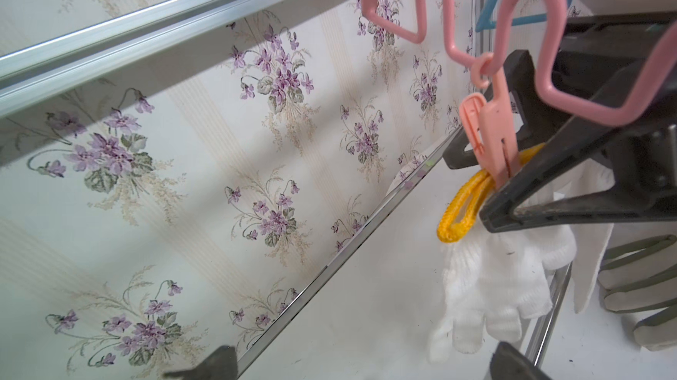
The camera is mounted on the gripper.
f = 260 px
The pink clip @ (493, 139) lies roughly 4 inches from the fingertips.
